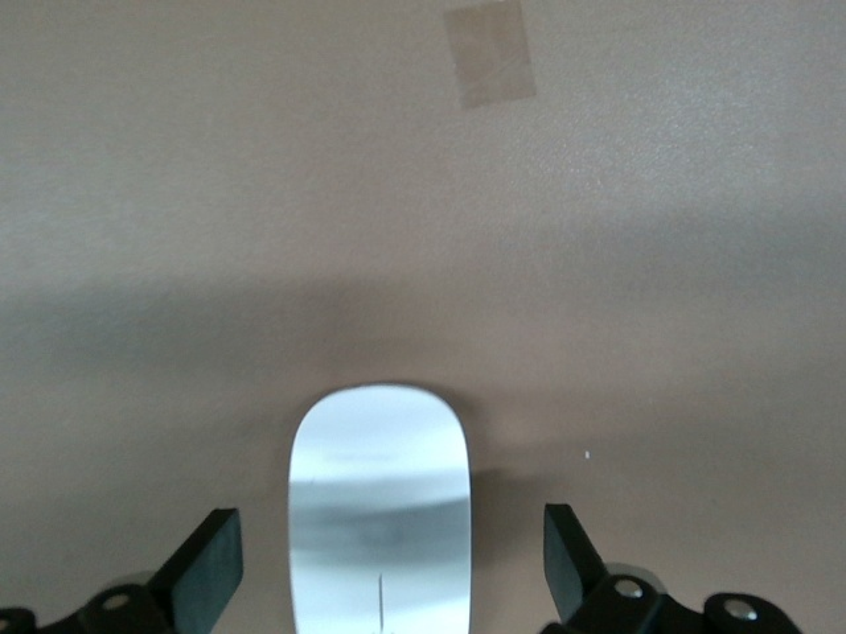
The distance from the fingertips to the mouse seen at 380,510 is 0.6 centimeters.
